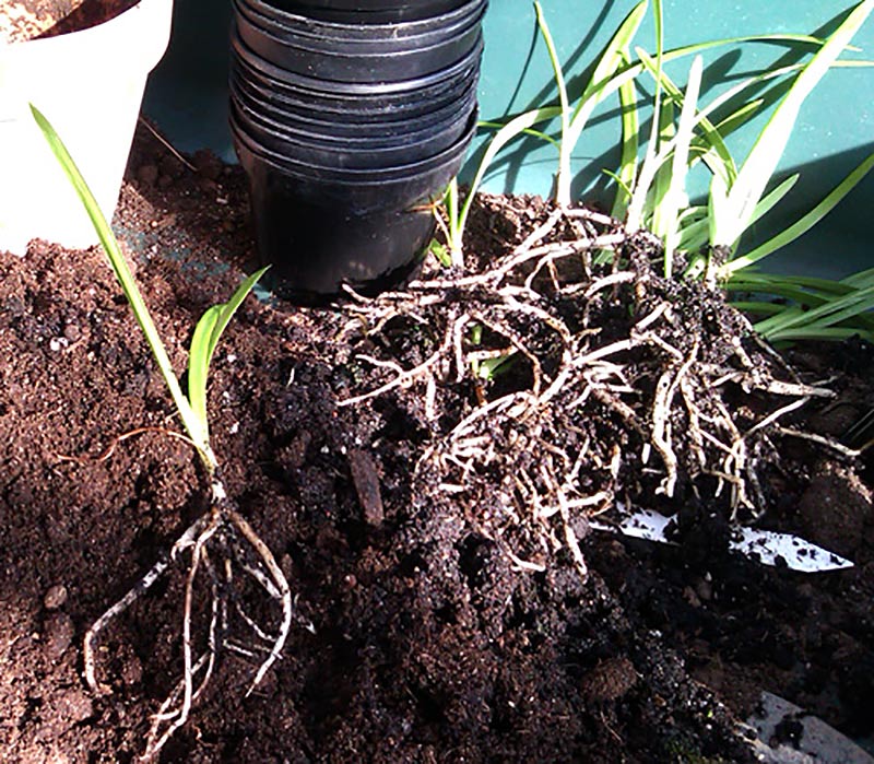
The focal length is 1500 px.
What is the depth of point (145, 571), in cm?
53.6
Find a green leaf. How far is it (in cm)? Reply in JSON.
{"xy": [129, 288], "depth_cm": 48.4}
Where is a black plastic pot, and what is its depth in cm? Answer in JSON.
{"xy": [353, 93], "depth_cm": 57.2}
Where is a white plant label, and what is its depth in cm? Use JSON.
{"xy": [737, 543], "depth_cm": 59.9}
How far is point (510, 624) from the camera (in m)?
0.548
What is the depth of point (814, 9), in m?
0.632
